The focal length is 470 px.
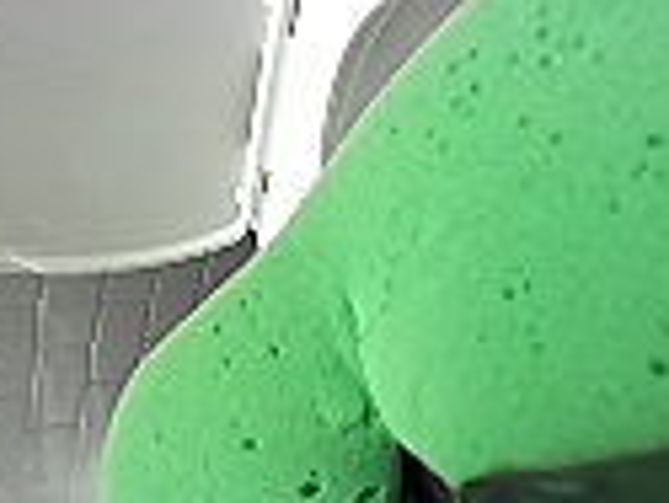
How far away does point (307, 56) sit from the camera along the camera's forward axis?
42.4 centimetres

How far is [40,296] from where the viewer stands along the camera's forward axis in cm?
70.4

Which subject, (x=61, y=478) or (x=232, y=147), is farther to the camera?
(x=61, y=478)

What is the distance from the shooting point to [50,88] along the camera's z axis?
0.391m

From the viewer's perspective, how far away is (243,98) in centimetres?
45.7

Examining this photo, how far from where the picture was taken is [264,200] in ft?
1.543

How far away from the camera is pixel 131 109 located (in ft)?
1.380

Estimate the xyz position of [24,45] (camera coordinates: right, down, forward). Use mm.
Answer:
(-242, -161, 376)

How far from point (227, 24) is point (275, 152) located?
123mm

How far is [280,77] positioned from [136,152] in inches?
5.87

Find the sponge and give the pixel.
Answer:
(548,227)

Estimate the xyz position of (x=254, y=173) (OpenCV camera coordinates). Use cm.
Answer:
(-7.8, -7.6, 46.4)

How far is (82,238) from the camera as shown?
427 millimetres

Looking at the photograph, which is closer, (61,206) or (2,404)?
(61,206)

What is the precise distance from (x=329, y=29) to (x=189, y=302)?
582mm

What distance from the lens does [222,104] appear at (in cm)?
45.1

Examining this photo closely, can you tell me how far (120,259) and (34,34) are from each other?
192 millimetres
